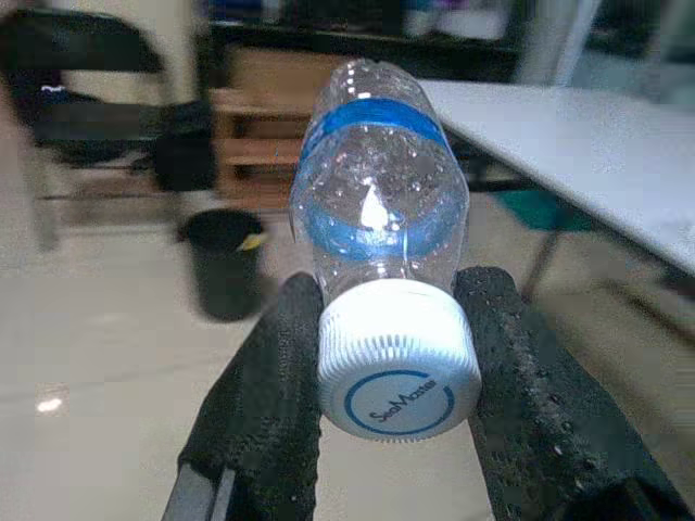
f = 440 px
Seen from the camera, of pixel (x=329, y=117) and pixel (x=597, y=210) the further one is pixel (x=597, y=210).
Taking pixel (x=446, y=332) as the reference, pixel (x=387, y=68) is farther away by 76 millimeters.
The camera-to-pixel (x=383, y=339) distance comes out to 67 millimeters.
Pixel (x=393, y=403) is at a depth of 74 millimeters.
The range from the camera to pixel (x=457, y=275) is 86 millimeters.
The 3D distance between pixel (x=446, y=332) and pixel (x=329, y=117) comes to 73 millimeters.
